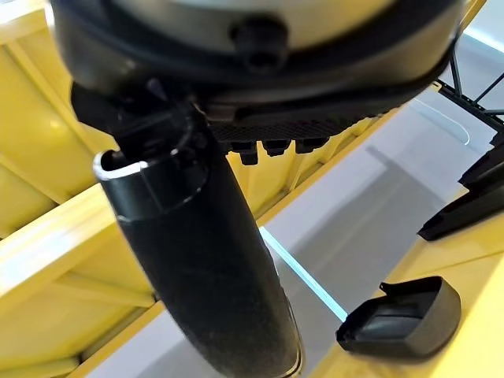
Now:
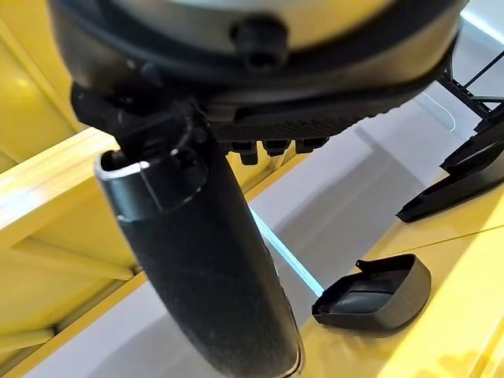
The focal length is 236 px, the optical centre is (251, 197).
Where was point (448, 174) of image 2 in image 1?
[467, 190]
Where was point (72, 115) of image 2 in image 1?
[99, 150]
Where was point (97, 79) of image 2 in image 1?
on the gripper
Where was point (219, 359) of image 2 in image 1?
on the gripper
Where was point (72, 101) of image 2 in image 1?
on the gripper
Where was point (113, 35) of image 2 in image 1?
on the gripper
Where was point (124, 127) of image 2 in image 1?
on the gripper
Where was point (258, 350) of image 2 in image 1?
on the gripper
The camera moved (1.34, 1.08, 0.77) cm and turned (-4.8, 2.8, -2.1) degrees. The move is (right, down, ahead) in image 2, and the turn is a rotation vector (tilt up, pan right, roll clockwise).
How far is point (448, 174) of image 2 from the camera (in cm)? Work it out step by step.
Same point in image 1: (467, 190)
Lens distortion: small
Without the rotation = (467, 190) rotated by (4.8, -2.8, 2.1) degrees = (448, 178)
Disparity in y = 178 − 174 = 4 px, too small to triangulate
Depth ≈ 56.8 cm
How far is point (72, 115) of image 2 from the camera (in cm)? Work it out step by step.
Same point in image 1: (99, 150)
Lens distortion: small
Without the rotation = (99, 150) rotated by (4.8, -2.8, 2.1) degrees = (81, 121)
Disparity in x = 81 − 72 = 9 px, too small to triangulate
Depth ≈ 50.3 cm
